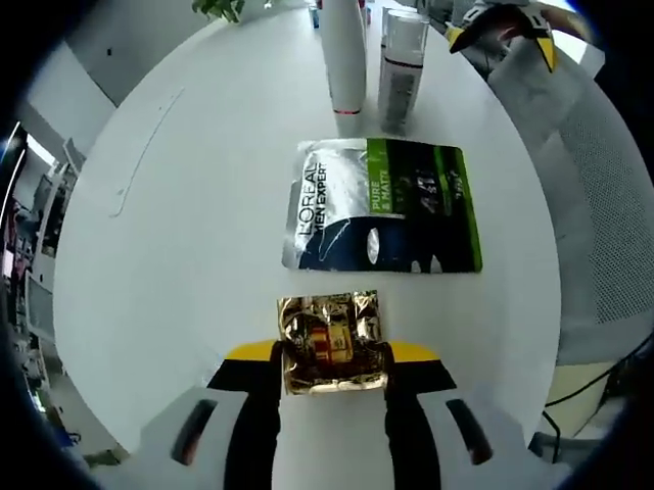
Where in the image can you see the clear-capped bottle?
(400,59)

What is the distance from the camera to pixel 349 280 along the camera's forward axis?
0.154m

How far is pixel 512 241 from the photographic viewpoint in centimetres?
14.8

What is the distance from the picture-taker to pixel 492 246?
149mm

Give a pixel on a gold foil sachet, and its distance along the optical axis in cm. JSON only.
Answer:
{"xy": [331, 343], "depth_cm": 11.6}

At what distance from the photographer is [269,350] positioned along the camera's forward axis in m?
0.093

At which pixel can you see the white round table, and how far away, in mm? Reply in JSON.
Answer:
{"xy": [183, 204], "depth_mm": 189}

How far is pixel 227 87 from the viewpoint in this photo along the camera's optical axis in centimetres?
25.0

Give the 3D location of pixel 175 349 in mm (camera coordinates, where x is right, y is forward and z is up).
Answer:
(-149, 148, -100)

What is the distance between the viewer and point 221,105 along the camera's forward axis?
9.19 inches

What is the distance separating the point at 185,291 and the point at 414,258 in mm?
198

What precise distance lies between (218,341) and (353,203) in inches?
6.22

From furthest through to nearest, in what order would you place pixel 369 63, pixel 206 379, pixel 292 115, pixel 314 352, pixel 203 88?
pixel 203 88 → pixel 369 63 → pixel 292 115 → pixel 206 379 → pixel 314 352

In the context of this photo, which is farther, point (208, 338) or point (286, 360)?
point (208, 338)

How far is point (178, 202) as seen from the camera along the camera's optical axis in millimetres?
191

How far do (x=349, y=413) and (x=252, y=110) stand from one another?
32.7 centimetres

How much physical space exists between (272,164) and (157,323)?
0.199 m

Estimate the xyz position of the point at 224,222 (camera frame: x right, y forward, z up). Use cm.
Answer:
(-9.6, 17.7, 2.0)

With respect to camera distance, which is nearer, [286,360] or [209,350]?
[286,360]

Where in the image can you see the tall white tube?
(341,50)

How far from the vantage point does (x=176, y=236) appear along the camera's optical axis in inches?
7.07
